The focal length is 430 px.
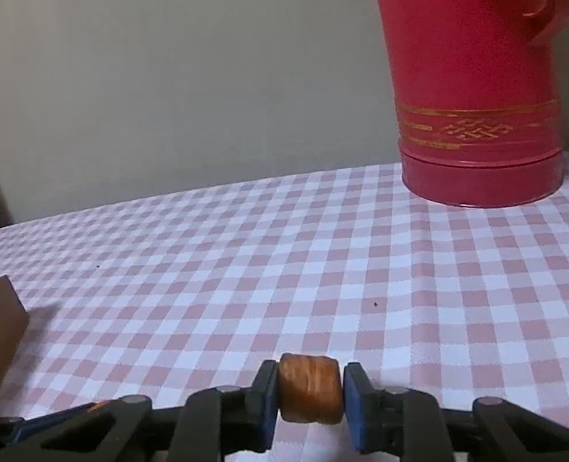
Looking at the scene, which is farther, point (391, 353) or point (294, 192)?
point (294, 192)

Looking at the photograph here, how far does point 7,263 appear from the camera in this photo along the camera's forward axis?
45.7cm

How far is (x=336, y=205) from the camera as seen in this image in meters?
0.362

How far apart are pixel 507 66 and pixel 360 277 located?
0.179 metres

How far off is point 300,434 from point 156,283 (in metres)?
0.186

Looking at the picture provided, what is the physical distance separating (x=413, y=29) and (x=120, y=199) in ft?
1.461

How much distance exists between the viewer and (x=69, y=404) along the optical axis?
21.5cm

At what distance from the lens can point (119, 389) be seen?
220 mm

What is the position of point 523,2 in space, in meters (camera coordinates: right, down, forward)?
(0.156, -0.159, 0.229)

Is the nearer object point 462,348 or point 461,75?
point 462,348

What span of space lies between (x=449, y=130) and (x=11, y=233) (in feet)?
1.978

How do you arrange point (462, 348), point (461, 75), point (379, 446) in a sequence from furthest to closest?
point (461, 75) → point (462, 348) → point (379, 446)

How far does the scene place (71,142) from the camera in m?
0.550

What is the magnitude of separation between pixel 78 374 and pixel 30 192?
500mm

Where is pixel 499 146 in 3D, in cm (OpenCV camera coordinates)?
(15.3, -6.4, 28.0)

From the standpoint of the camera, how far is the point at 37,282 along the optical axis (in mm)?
378

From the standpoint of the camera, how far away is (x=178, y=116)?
492mm

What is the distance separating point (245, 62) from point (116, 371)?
13.48 inches

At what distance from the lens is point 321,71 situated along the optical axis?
428 millimetres

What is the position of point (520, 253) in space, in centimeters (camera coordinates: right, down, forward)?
(14.7, 1.2, 24.1)

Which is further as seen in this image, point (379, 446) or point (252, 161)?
point (252, 161)

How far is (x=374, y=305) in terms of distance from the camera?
0.772 feet

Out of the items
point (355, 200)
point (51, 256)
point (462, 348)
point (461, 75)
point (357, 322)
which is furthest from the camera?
point (51, 256)
